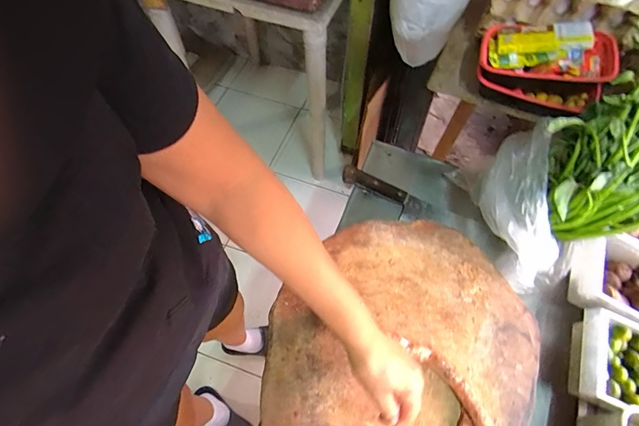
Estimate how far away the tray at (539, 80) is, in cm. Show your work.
Edges: (476, 64), (618, 75)
Physical size ≈ 25.4 cm
Size in pixels = sqrt((618 - 476)^2 + (75 - 64)^2) = 142 px
Focal length ≈ 360 px
Distance = focal length * physical size / size in pixels = 360 * 25.4 / 142 = 64.4 cm
